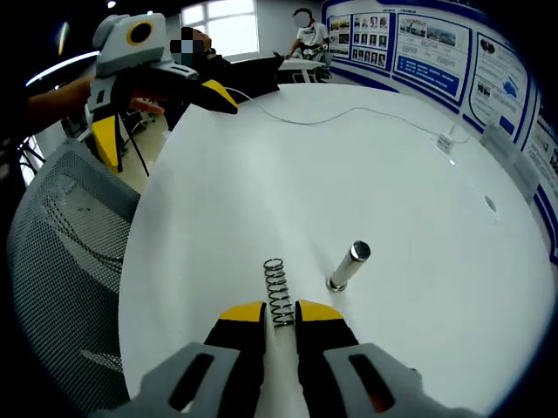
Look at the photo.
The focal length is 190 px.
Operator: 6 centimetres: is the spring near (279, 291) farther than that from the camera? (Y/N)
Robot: Y
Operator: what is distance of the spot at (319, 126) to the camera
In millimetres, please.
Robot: 302 millimetres
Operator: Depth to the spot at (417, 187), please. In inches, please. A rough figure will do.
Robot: 8 inches
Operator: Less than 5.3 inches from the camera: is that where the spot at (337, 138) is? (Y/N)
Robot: N
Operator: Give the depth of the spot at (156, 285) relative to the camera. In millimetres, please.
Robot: 132 millimetres
